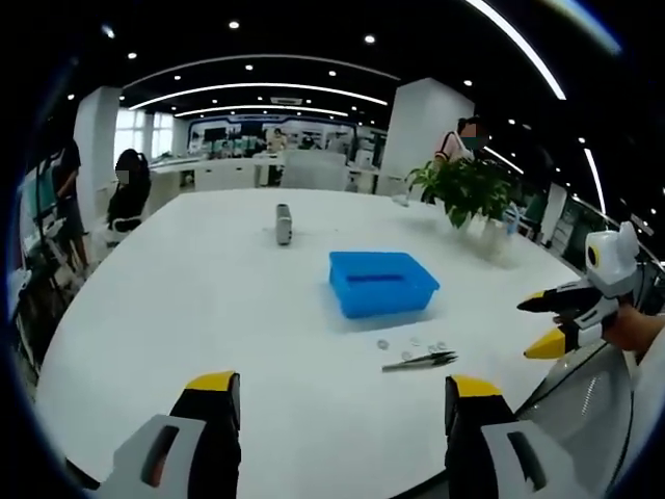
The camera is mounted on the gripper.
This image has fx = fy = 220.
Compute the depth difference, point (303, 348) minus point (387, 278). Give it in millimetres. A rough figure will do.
About -173 millimetres

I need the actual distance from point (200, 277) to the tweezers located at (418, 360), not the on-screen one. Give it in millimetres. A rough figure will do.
About 401 millimetres

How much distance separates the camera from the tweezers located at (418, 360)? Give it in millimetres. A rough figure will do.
About 275 millimetres

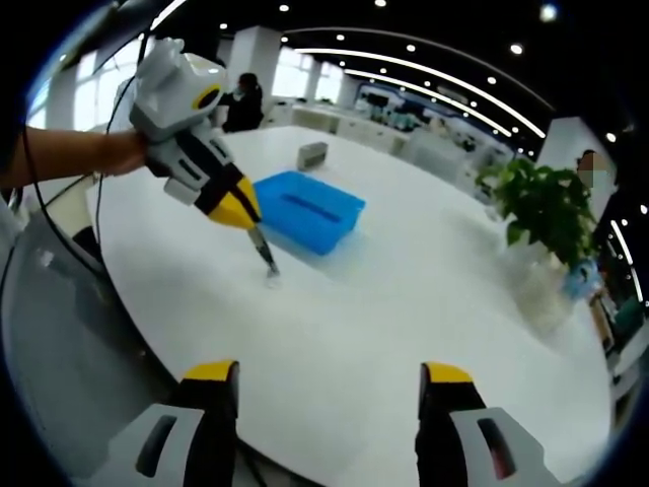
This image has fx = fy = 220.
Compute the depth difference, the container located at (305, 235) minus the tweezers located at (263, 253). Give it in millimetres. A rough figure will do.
About 71 millimetres

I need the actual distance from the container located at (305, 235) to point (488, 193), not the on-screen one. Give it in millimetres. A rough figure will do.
About 3800 millimetres

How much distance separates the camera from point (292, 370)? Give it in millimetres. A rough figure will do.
About 184 millimetres

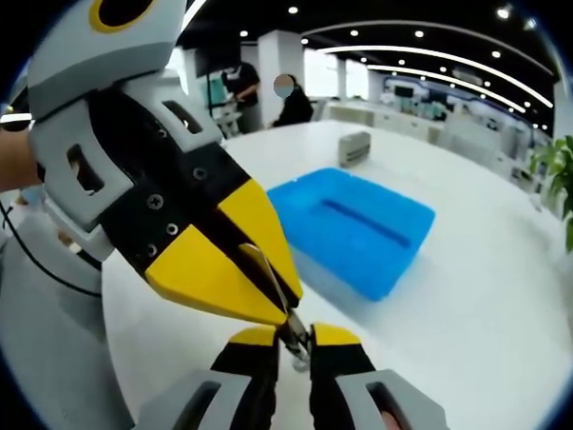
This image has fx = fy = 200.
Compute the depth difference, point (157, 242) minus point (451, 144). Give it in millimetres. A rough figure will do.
About -940 millimetres

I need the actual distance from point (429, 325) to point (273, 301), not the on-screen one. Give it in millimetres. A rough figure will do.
About 167 millimetres

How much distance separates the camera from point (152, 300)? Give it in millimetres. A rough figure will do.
About 171 millimetres

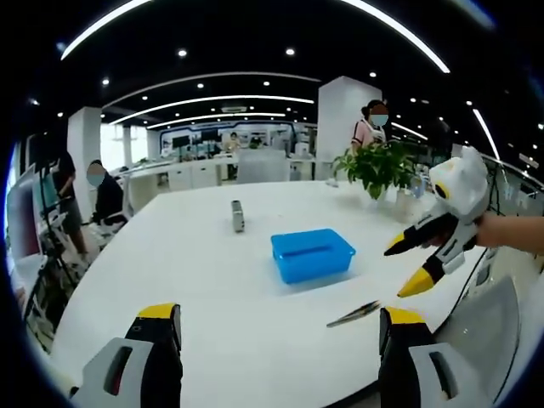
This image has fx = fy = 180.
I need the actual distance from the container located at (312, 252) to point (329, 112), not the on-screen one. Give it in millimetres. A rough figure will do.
About 3756 millimetres

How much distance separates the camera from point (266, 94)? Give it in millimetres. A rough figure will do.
About 3908 millimetres

